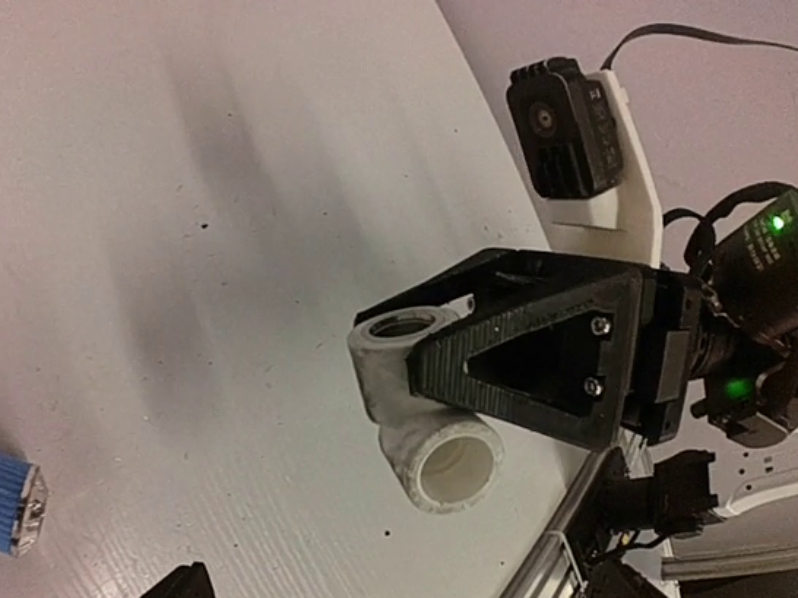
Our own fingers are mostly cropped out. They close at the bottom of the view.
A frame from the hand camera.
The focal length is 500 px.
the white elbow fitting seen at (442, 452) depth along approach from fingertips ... 62 millimetres
